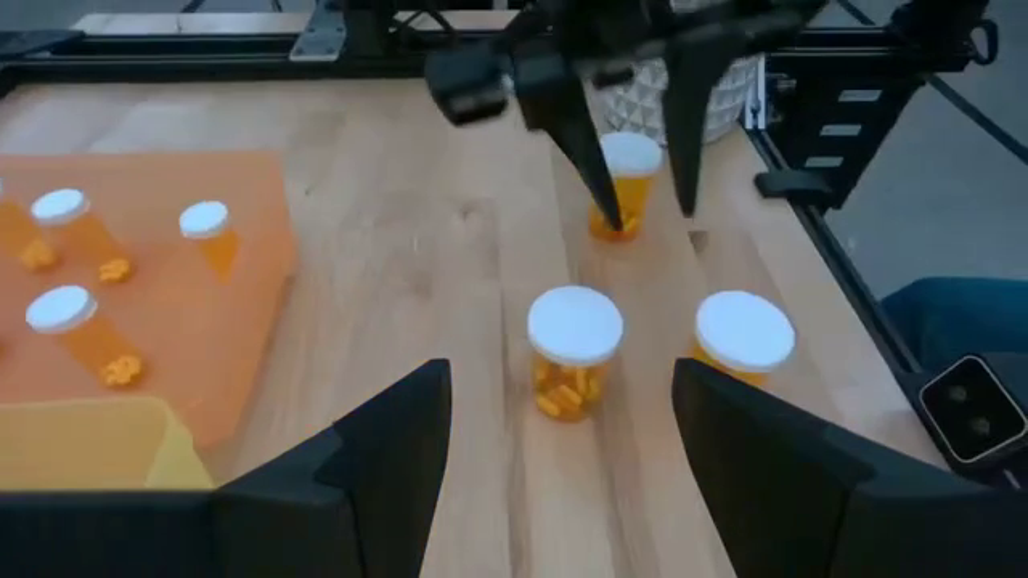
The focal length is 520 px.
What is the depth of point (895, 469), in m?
0.061
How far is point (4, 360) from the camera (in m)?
0.304
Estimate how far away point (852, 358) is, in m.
0.311
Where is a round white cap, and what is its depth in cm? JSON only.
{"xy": [61, 307], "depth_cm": 25.2}
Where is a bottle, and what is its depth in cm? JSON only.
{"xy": [575, 323], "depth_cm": 24.5}
